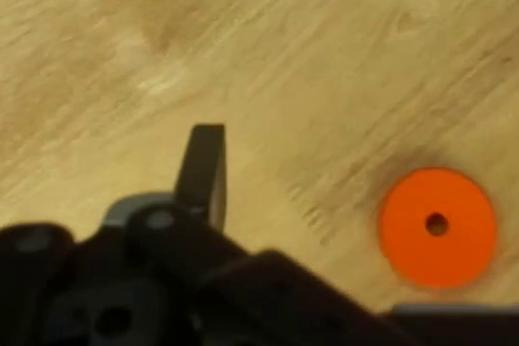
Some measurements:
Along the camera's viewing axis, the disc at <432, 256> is 0.222 meters out.
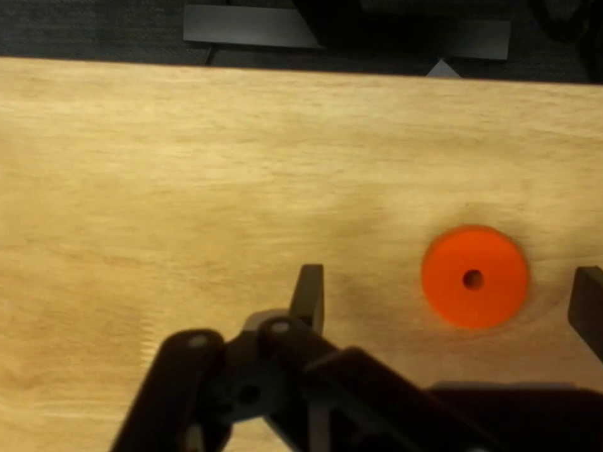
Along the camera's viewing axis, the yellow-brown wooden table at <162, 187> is 0.180 meters out.
